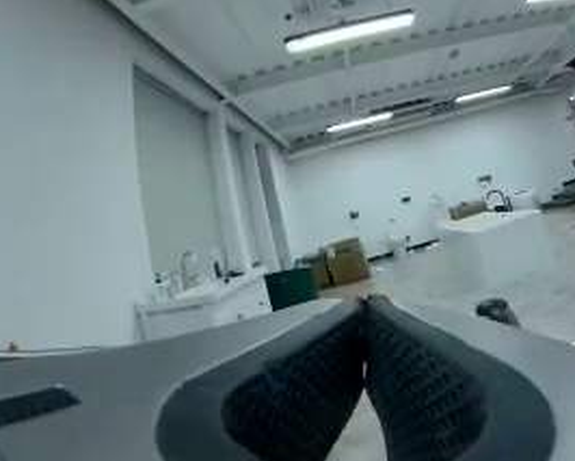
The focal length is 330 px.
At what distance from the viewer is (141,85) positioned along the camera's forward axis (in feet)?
8.589

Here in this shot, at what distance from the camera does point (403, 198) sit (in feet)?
16.079

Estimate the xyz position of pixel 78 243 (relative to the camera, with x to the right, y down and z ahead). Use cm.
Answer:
(-106.4, 10.8, 165.1)

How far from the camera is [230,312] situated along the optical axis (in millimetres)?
2102

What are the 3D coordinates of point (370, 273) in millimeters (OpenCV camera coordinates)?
(1301, 723, 5238)

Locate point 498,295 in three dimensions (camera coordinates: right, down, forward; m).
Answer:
(1.766, 0.656, 2.518)

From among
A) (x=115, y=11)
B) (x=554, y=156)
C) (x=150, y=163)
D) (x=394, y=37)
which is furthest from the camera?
(x=554, y=156)

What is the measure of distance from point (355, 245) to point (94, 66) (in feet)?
13.783

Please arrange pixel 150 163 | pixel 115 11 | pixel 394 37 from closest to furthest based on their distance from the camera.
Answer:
pixel 115 11 < pixel 150 163 < pixel 394 37

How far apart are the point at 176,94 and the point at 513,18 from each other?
163.25 inches

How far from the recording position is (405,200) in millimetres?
4898

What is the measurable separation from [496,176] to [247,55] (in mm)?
4031

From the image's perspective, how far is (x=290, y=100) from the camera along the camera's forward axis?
4363mm

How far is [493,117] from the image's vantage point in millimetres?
4209

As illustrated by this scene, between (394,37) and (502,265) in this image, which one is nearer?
(502,265)

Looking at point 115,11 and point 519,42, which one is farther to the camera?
point 519,42

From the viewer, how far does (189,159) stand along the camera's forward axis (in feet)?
10.900

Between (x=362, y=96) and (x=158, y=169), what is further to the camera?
(x=362, y=96)

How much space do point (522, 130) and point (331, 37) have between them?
3.717 meters

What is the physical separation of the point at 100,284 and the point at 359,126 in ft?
13.776

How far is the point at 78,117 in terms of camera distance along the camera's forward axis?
1713 millimetres

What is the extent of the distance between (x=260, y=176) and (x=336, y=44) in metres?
2.393

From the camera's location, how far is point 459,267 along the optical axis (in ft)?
11.242
